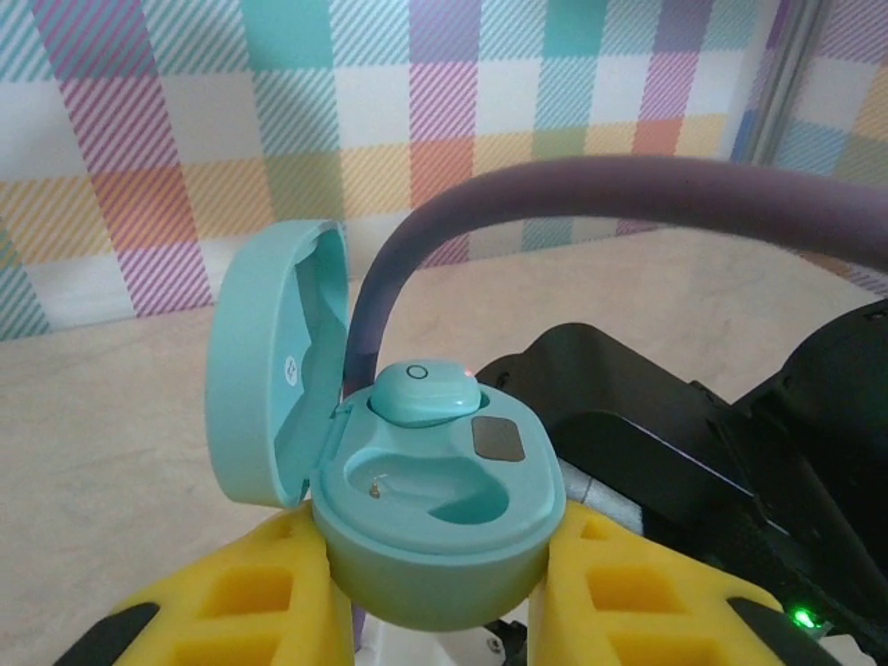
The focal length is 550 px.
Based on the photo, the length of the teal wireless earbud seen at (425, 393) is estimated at 2.0 cm.
